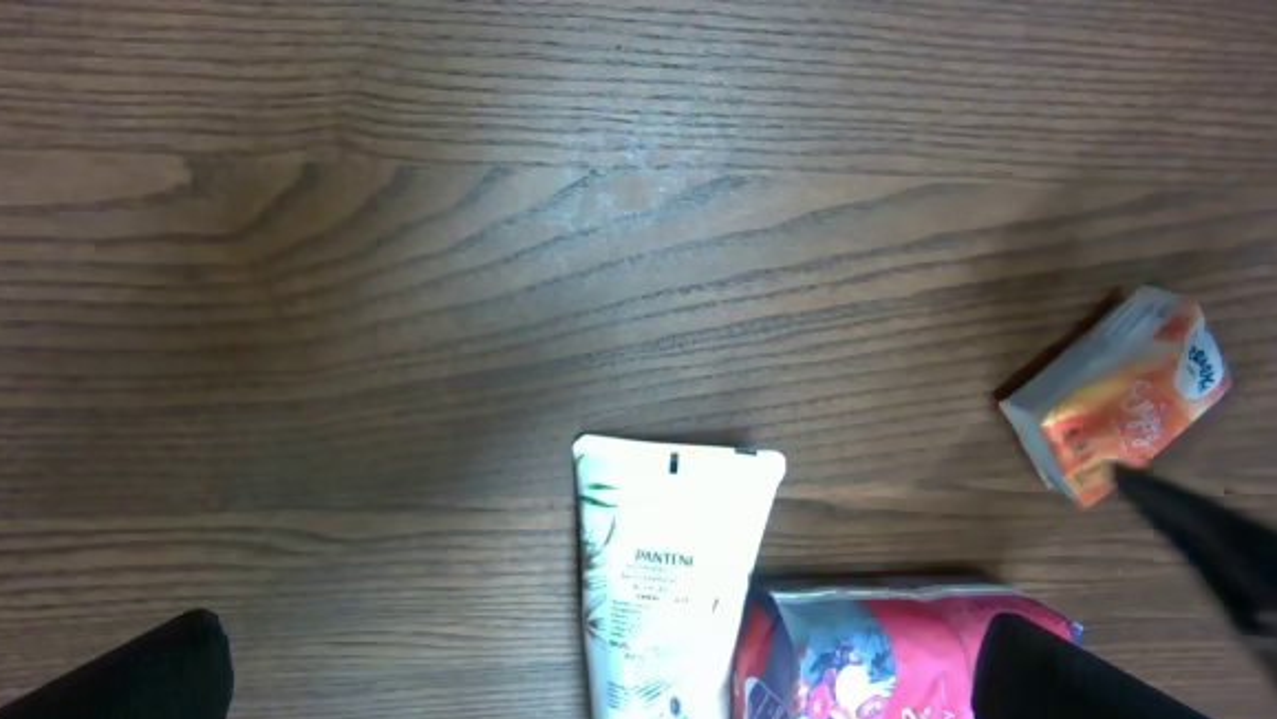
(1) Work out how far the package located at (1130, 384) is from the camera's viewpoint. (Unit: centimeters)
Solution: About 26.2 centimeters.
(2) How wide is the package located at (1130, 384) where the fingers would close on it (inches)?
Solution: About 2.0 inches.
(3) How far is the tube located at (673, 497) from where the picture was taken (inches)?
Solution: About 10.2 inches.
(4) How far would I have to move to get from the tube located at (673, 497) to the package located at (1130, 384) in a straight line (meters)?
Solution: About 0.174 meters.
